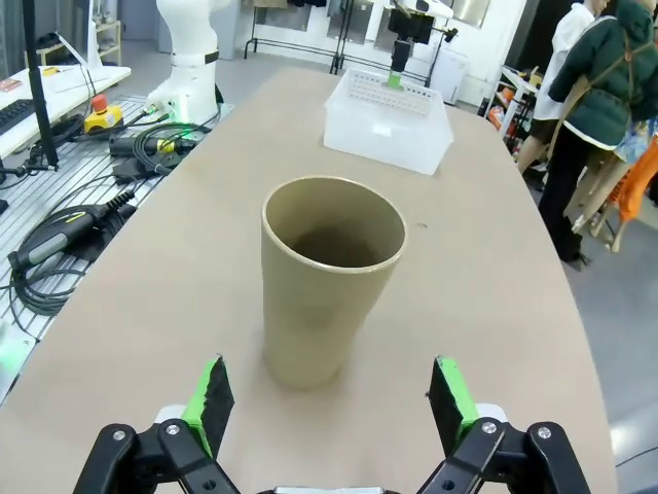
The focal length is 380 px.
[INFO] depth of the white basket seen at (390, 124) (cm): 55.0
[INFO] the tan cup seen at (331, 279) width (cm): 7.2
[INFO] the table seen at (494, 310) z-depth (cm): 40.4
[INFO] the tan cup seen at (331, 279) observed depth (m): 0.188
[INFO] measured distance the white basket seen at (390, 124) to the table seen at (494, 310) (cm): 32.0
